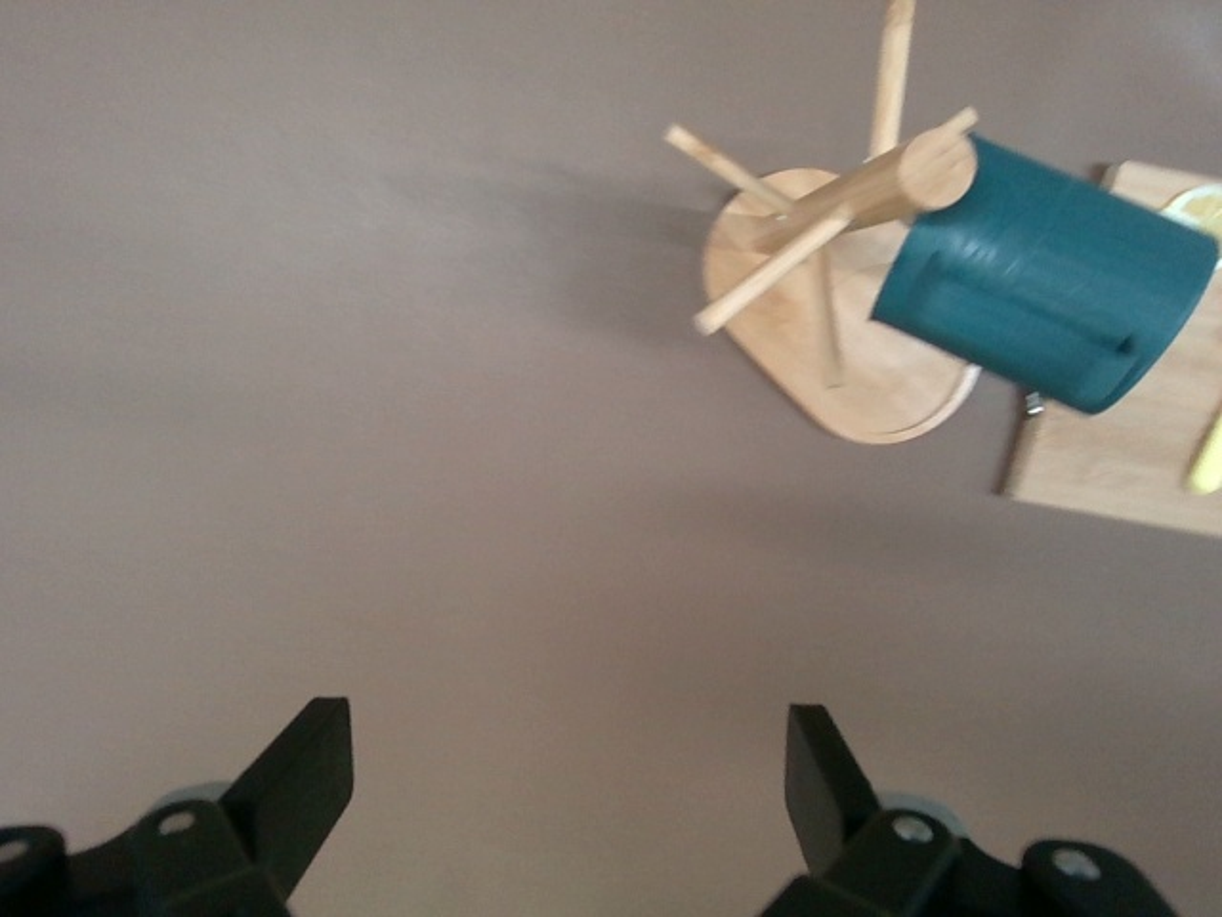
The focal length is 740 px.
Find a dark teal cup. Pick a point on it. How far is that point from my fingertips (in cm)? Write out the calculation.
Where the fingertips would meet: pixel (570, 746), depth ≈ 16.4 cm
Dark teal cup: pixel (1051, 281), depth ≈ 26.2 cm
Forward = object depth - fingertip depth = 26.2 - 16.4 = 9.8 cm
Right of the fingertips ≈ 16.5 cm
Down from the fingertips ≈ -12.8 cm
Distance = sqrt(forward^2 + right^2 + down^2) = sqrt(9.8^2 + 16.5^2 + (-12.8)^2) = 23.1 cm
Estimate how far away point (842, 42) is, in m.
0.494
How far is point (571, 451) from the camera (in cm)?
55.6
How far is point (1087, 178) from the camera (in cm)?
51.0
